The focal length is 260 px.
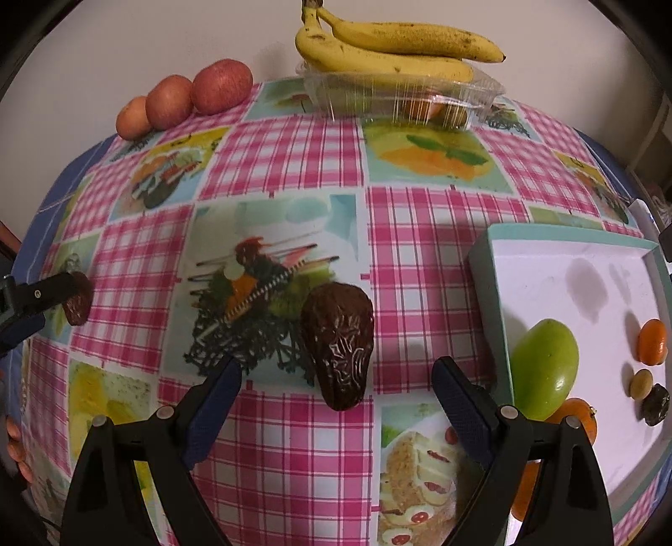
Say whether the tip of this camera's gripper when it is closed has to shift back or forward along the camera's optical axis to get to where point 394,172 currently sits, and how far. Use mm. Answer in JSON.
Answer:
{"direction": "forward", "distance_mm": 33}

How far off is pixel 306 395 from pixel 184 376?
0.232 feet

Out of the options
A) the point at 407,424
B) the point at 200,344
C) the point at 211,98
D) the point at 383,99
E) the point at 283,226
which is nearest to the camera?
the point at 407,424

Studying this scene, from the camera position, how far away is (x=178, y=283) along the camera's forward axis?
0.144 m

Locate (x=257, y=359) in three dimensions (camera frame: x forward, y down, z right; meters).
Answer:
(0.124, 0.036, -0.039)

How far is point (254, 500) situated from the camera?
0.093 m

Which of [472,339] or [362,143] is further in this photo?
[362,143]

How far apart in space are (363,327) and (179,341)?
0.352ft

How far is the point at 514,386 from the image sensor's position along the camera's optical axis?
0.086 m

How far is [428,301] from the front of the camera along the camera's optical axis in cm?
13.1

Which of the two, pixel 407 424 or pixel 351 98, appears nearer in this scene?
pixel 407 424

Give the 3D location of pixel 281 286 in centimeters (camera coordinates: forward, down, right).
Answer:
(13.9, -0.1, -2.9)

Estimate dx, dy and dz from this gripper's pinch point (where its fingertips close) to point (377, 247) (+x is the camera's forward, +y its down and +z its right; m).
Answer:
(0.014, -0.060, 0.023)

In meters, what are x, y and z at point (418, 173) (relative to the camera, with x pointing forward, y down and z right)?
(0.161, -0.081, 0.059)

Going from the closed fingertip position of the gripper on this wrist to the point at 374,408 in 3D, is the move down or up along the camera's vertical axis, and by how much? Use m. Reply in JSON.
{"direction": "down", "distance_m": 0.020}

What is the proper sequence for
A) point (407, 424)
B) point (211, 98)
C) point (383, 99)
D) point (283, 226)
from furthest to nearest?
point (211, 98)
point (383, 99)
point (283, 226)
point (407, 424)

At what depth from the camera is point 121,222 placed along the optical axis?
171 millimetres

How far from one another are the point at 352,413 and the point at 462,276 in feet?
0.311

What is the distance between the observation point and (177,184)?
179 mm

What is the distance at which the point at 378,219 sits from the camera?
14.9 centimetres

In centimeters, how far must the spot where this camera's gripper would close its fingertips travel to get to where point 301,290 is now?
4.1

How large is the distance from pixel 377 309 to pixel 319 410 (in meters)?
0.059

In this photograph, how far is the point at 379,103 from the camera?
17.8 centimetres

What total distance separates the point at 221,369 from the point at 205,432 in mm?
28

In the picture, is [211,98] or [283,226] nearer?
[283,226]

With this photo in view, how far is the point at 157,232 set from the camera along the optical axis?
0.161 m

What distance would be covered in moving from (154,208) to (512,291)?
0.879 feet
